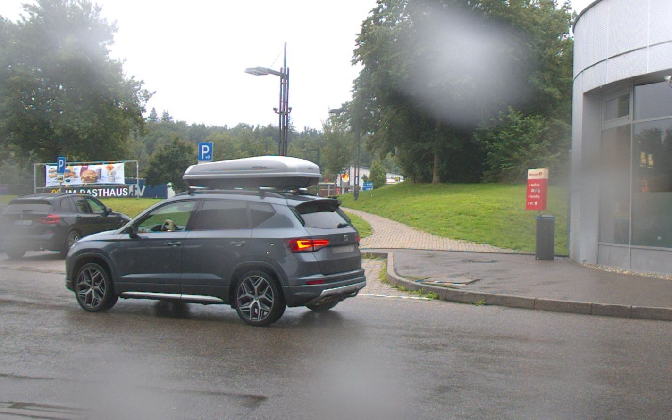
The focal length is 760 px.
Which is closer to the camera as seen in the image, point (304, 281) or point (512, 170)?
point (304, 281)

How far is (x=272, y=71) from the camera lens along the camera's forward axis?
881 inches

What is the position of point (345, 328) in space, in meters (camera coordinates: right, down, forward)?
(0.11, 1.34, 9.07)

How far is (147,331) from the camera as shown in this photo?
876cm

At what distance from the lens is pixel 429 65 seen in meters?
45.0

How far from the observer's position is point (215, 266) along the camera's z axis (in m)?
9.51

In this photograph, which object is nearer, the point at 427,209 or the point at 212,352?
the point at 212,352

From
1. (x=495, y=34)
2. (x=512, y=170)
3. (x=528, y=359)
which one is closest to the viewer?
(x=528, y=359)

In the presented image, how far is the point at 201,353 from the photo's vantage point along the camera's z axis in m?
7.59

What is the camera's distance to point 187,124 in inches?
982

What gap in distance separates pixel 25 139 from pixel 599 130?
1841 inches

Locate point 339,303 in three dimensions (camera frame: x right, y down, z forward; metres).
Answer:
(0.05, 1.07, 9.12)

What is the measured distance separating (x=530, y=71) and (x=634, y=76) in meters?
29.7

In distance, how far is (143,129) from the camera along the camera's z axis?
55.4 m

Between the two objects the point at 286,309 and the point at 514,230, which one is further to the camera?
the point at 514,230

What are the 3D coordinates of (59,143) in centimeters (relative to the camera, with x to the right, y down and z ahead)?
(-2066, -472, 5719)

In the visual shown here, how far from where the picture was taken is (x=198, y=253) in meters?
9.61

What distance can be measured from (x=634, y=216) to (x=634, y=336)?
23.1ft

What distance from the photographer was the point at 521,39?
137 feet

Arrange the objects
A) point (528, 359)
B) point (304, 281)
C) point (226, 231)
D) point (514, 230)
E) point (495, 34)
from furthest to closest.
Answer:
point (495, 34)
point (514, 230)
point (226, 231)
point (304, 281)
point (528, 359)

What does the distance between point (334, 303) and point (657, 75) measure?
359 inches

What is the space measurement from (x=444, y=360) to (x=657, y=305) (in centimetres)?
425

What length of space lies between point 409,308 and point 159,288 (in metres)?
3.43
